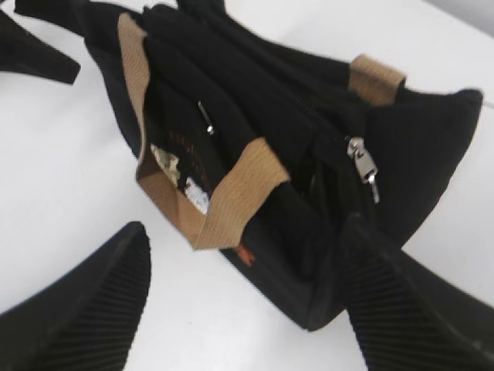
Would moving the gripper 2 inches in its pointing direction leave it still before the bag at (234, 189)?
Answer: yes
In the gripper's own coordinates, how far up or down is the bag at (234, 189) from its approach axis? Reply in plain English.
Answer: Move 1.0 inches down.
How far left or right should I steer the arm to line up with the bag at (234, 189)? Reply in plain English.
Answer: That's 0.2 inches left.
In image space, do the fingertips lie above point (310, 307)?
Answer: Yes.
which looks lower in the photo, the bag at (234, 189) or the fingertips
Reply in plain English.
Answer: The fingertips are lower in the photo.
